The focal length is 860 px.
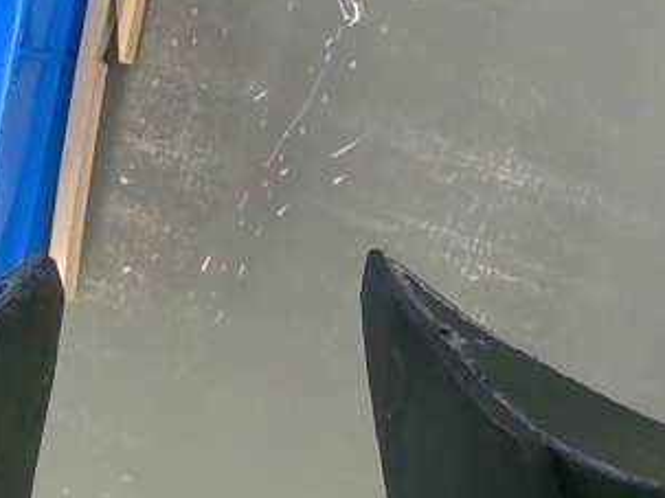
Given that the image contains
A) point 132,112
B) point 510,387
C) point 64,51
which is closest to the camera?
point 510,387

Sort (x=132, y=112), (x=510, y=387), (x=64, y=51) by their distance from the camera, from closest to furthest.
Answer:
(x=510, y=387)
(x=64, y=51)
(x=132, y=112)

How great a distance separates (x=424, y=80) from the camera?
0.979 feet

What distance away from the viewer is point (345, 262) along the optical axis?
30.9cm

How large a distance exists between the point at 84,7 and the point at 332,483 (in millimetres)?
191

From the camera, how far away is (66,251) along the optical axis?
292 mm

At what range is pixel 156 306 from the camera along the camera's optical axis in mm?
309

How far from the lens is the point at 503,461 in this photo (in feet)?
0.27

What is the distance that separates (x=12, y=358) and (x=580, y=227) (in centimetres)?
23.6

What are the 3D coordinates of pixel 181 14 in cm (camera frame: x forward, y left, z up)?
(29.1, 5.3, 8.2)

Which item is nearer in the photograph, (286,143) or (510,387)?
(510,387)

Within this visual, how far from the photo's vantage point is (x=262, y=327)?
1.023 feet

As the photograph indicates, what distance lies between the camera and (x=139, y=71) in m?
0.29

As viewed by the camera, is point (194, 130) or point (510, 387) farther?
point (194, 130)

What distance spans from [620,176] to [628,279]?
0.118ft

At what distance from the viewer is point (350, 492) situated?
1.061 ft

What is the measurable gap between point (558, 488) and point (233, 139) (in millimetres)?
242

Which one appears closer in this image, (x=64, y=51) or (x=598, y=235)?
(x=64, y=51)

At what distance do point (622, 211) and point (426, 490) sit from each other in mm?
221

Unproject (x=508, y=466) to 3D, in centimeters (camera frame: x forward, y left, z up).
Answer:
(8.0, -1.5, -1.9)

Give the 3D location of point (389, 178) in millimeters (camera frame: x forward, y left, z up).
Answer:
(304, -19, 25)

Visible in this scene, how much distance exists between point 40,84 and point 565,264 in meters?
0.19

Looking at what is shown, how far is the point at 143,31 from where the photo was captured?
29.1 centimetres
